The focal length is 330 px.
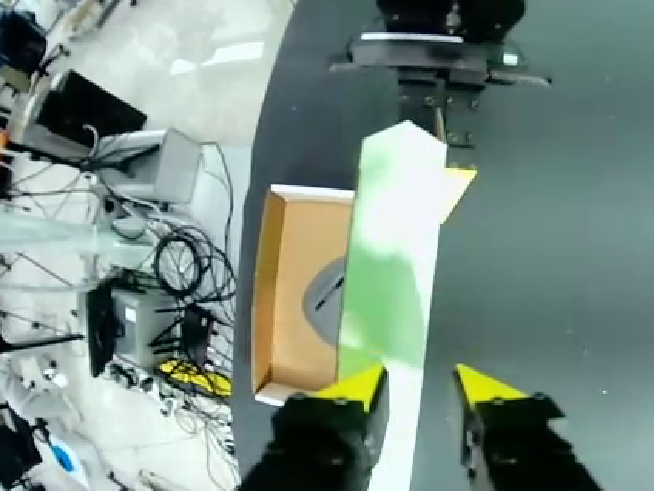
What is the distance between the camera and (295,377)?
0.315 metres

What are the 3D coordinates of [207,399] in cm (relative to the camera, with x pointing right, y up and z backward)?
(-54.2, -62.5, -119.6)

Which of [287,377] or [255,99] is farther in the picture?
[255,99]

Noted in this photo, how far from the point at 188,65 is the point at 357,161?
1.515 m

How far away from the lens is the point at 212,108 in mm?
1259

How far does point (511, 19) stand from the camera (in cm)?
10.5

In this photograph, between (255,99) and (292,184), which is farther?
(255,99)

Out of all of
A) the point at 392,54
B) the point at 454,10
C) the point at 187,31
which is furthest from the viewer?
the point at 187,31

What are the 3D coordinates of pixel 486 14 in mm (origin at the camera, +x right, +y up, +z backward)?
(65, 108, -107)

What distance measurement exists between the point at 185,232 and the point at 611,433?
4.061ft

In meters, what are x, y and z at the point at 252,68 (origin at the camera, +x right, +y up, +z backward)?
(-0.368, 0.741, -1.230)

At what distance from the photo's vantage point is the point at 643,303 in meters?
0.225

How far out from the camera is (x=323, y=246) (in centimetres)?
31.4

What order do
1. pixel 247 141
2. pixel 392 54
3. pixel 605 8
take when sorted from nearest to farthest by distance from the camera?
pixel 392 54 → pixel 605 8 → pixel 247 141

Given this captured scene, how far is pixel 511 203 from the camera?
272mm

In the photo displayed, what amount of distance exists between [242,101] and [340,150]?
109.5 centimetres

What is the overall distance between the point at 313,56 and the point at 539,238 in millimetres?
320

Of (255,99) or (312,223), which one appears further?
(255,99)

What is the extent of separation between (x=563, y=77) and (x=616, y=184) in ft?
0.463

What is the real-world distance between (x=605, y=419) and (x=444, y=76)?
0.396 metres

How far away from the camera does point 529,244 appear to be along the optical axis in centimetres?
26.6

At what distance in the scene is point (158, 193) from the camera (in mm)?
961

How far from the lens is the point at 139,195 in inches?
38.54
